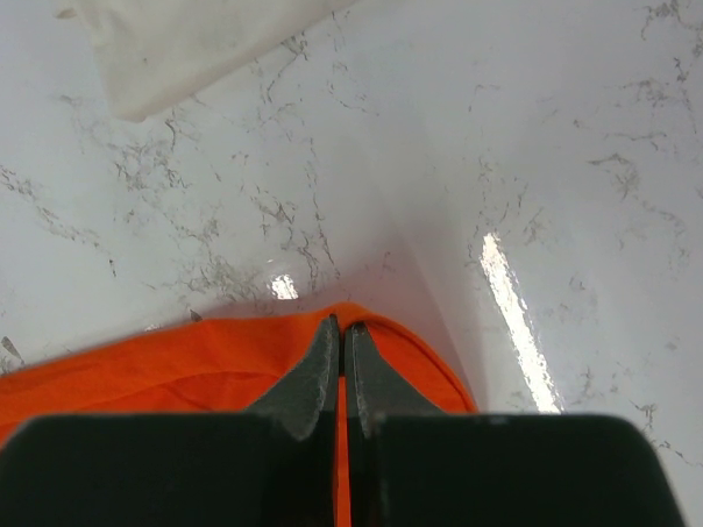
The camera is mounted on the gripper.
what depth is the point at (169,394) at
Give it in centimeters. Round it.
approximately 25 centimeters

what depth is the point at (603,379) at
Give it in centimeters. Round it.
approximately 20 centimeters

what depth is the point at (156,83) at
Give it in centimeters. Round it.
approximately 20 centimeters

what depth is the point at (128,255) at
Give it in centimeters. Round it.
approximately 24 centimeters

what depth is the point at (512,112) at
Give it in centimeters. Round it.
approximately 19 centimeters

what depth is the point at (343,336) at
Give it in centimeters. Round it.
approximately 13 centimeters

